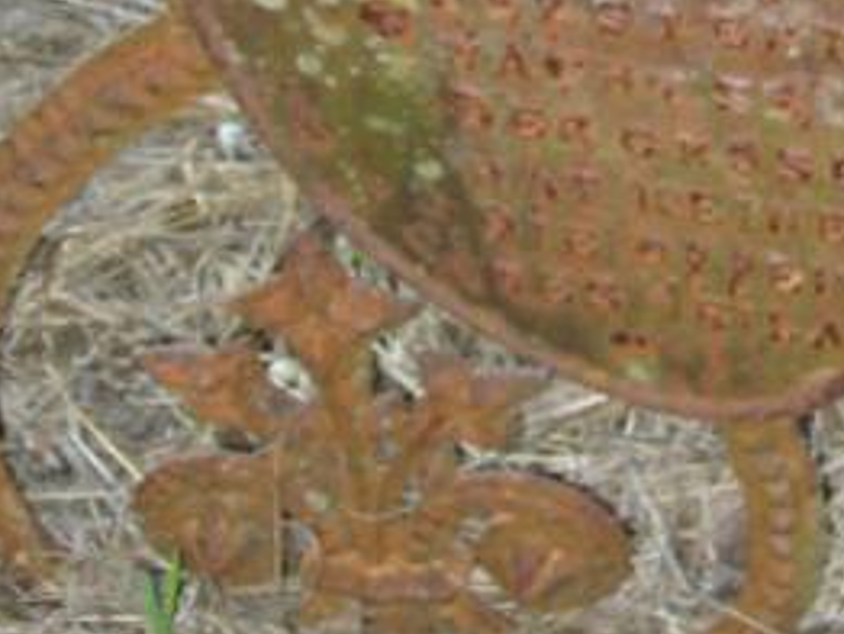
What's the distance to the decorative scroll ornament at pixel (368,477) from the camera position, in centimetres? About 133.1 centimetres from the camera.
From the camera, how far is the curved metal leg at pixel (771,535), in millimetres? Estimated at 1319 millimetres.
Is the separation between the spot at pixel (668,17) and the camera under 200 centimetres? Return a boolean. true
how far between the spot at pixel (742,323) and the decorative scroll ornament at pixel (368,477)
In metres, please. It's about 0.140 metres.
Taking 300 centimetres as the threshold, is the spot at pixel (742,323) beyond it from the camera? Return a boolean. false
